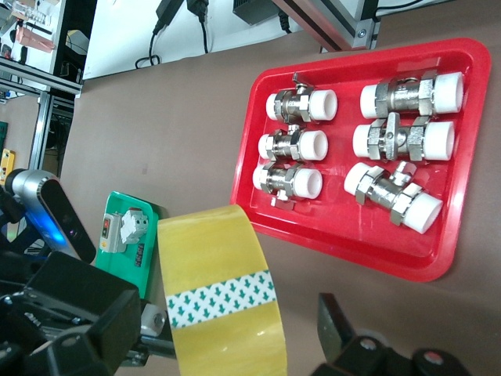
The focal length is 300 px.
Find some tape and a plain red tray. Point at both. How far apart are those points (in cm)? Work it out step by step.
Tape: pixel (225, 321), depth ≈ 14.1 cm
Plain red tray: pixel (331, 225), depth ≈ 41.9 cm
Difference across the image ≈ 12.3 cm
Depth difference = 41.9 - 14.1 = 27.8 cm
Straight-line distance = √(difference across the image² + depth difference²) = √(12.3² + 27.8²) = 30.4 cm
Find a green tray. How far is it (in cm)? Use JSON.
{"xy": [119, 264], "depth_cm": 82.3}
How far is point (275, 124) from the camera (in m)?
0.50
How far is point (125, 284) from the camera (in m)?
0.24
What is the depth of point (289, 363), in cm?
45.3
